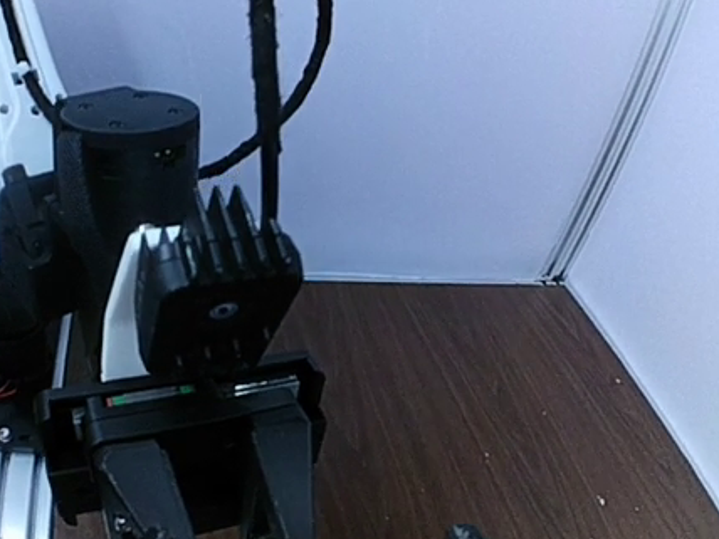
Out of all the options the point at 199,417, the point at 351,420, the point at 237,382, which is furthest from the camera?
the point at 351,420

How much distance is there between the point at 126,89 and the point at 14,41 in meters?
0.107

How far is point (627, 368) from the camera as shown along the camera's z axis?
0.738m

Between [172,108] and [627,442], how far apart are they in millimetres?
633

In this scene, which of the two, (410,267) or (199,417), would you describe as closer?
(199,417)

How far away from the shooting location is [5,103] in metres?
0.251

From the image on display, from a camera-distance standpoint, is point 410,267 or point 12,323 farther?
point 410,267

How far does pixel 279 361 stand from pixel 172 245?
92 millimetres

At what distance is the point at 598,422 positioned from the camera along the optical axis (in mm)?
636

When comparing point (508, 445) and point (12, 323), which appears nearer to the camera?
point (12, 323)

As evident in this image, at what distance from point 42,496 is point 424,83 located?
59.3 cm

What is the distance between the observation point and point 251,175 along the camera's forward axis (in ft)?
2.174

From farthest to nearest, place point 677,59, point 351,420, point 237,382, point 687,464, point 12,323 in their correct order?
1. point 677,59
2. point 687,464
3. point 351,420
4. point 12,323
5. point 237,382

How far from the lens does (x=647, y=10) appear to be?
2.208ft

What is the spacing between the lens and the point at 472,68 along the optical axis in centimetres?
66.1

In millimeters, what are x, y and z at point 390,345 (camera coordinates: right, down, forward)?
(36, 87, 653)

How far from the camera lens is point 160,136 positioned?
193mm

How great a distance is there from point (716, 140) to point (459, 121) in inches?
13.77

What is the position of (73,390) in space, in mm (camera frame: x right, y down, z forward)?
(-90, 39, 162)

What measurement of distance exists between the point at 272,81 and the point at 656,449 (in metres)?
0.683

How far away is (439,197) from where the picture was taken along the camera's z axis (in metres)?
0.773

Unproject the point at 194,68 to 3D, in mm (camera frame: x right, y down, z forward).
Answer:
(-174, -215, 563)

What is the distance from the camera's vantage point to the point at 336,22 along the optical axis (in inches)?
22.84
